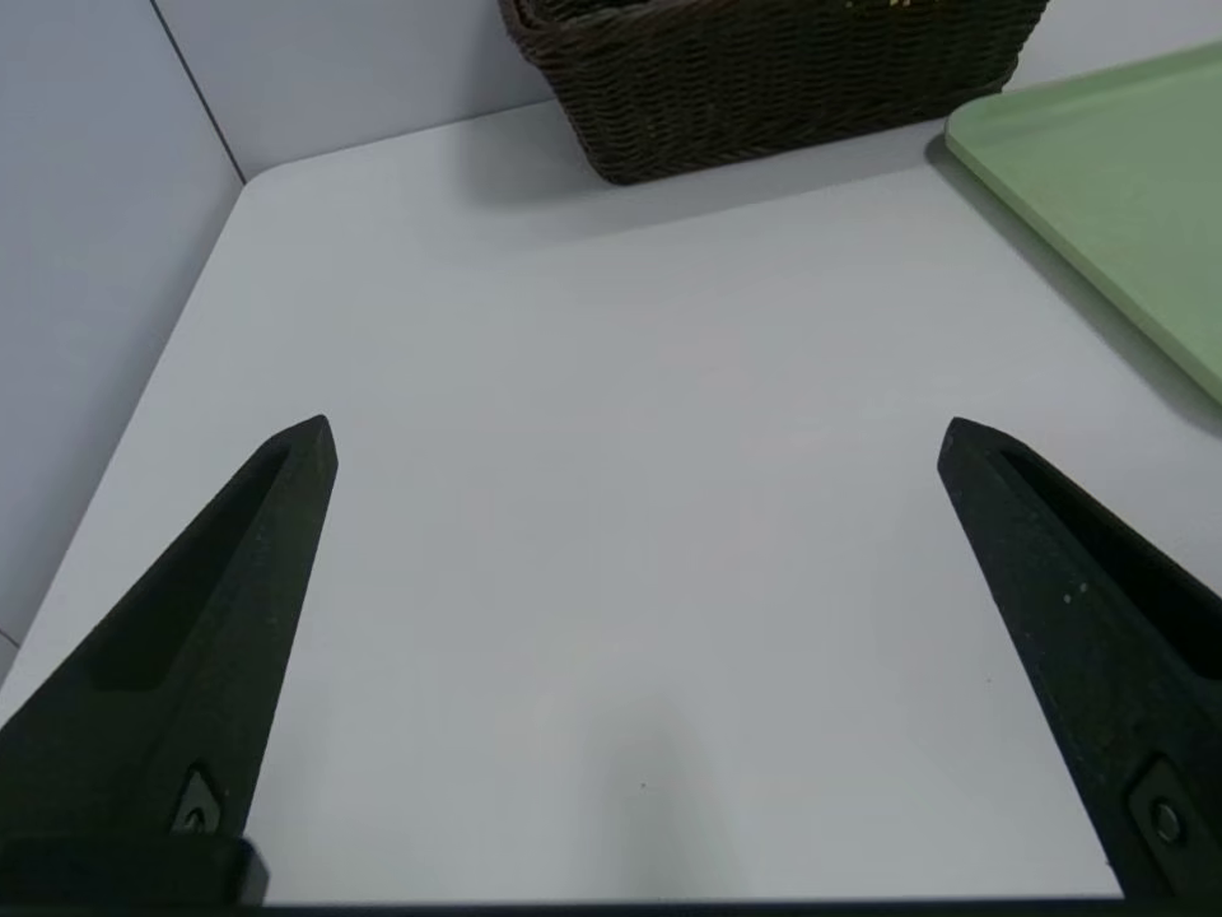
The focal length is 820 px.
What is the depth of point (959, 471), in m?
0.117
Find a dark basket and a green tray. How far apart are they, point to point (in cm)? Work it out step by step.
Dark basket: pixel (698, 84), depth ≈ 41.6 cm
Green tray: pixel (1190, 163), depth ≈ 37.0 cm
Difference across the image ≈ 22.5 cm
Depth difference = 41.6 − 37.0 = 4.6 cm
Total distance = √(difference across the image² + depth difference²) = √(22.5² + 4.6²) = 23.0 cm
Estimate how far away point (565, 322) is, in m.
0.386
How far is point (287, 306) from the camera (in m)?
0.454
